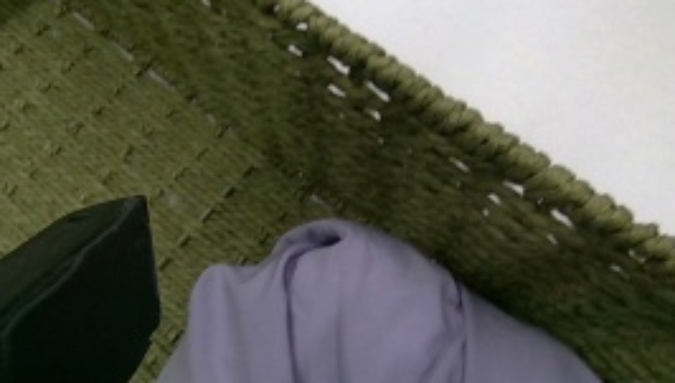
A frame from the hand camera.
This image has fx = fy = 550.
Pick the farther one: the surface at (564, 287) or the surface at (110, 232). -> The surface at (564, 287).
Pick the farther one: the surface at (501, 290) or the surface at (293, 214). -> The surface at (293, 214).
How long would a straight line from the surface at (232, 188) to the surface at (501, 290) be? -> ~12.0 centimeters.
i need the depth for the surface at (661, 219) -> ~22.3 centimeters.
What's the depth to the surface at (622, 138)? -> ~23.9 centimeters.
What's the z-distance of the surface at (232, 188) from the camera? -> ~24.0 centimeters.
